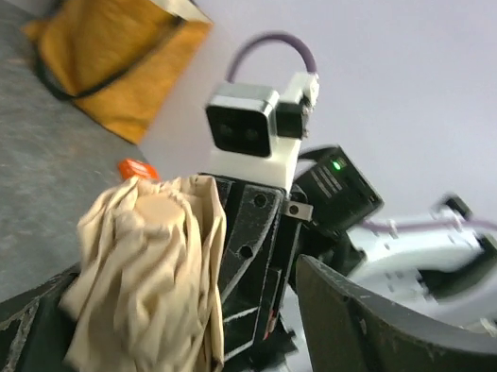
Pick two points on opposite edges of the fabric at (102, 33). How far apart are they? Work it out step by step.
Real span ~ 25.0 cm
Edge pixels: (61, 7), (176, 80)
Apparent span = sqrt((176 - 61)**2 + (80 - 7)**2) = 136 px
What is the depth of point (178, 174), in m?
0.878
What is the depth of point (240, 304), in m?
0.229
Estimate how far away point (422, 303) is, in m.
0.777
